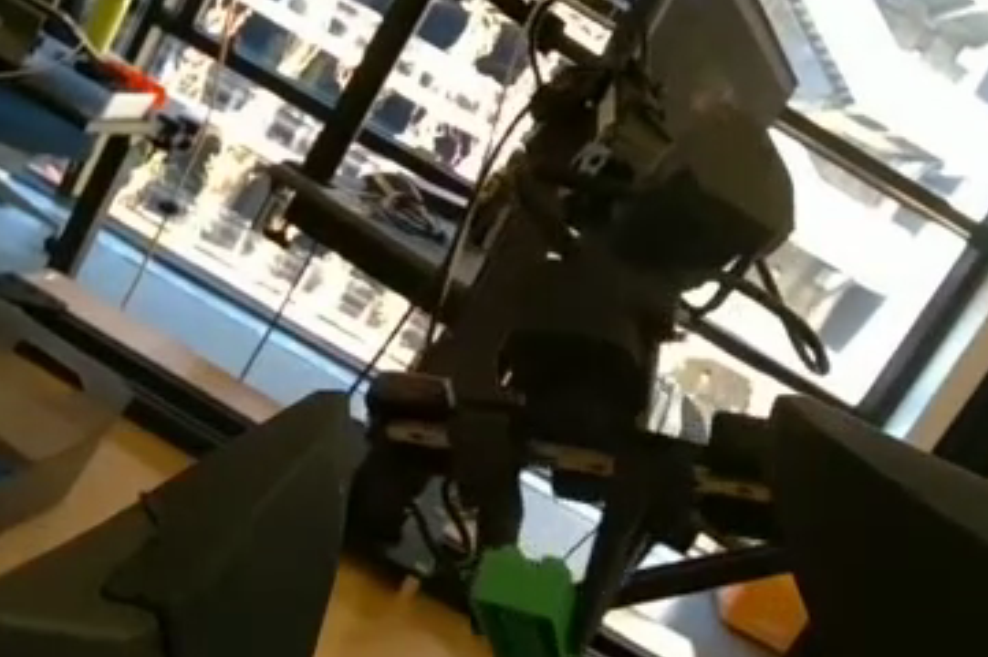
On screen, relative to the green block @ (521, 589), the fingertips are higher.
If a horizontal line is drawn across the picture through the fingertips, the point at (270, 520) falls below it.
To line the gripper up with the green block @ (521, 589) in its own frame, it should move 1 centimeter right and 19 centimeters down.
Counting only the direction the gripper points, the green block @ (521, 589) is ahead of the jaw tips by 21 centimeters.
